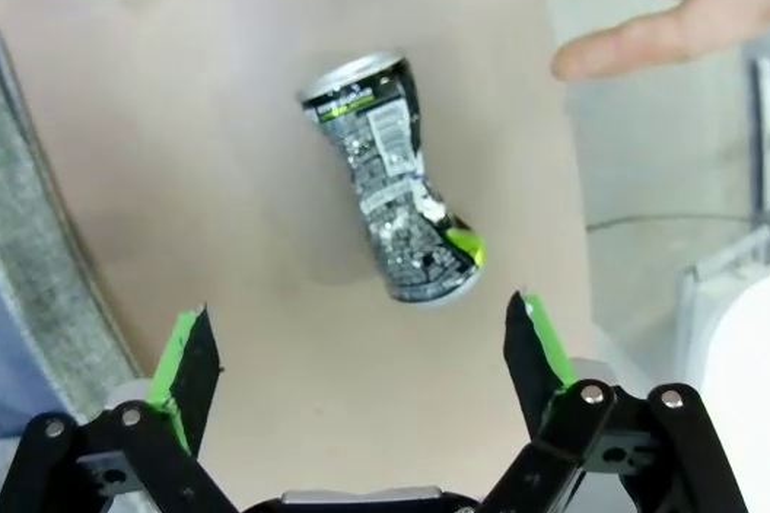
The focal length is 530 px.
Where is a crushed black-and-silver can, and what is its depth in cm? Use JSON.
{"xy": [362, 104], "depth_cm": 20.6}
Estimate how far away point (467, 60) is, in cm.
25.5
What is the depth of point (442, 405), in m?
0.307
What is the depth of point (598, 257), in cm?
132.8
